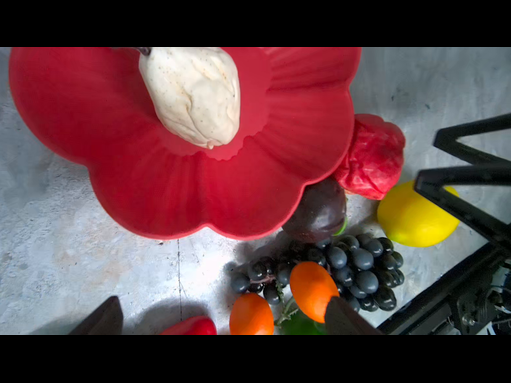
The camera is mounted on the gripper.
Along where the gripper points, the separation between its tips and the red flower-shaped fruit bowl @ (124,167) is 0.084 m.
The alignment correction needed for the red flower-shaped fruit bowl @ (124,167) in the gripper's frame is 0.068 m left and 0.024 m up.
